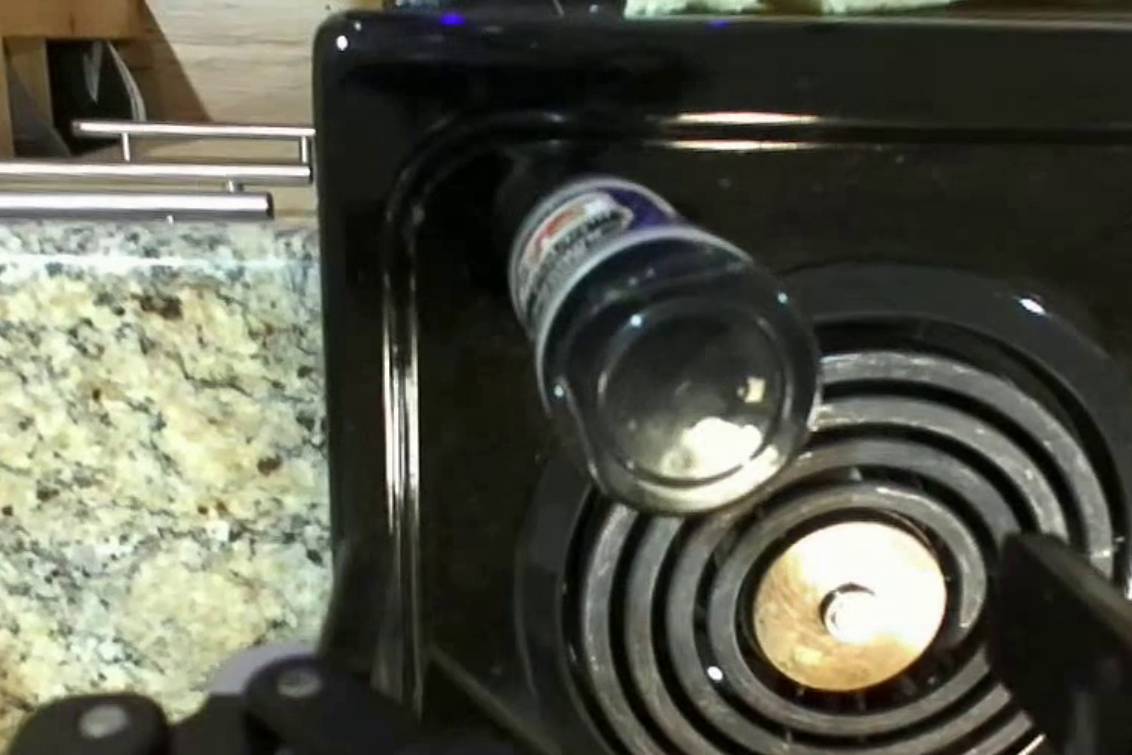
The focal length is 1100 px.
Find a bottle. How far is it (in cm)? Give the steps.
Pixel: (673, 334)
Edge pixels: (545, 405), (765, 271)
Size in the image = sqrt((765 - 545)^2 + (405 - 271)^2) = 258 px
Real size: about 4.1 cm
Distance = focal length * real size / size in the image = 1100 * 4.1 / 258 = 17.5 cm
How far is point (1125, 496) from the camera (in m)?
0.304
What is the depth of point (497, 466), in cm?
29.5
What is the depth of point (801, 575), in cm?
30.0
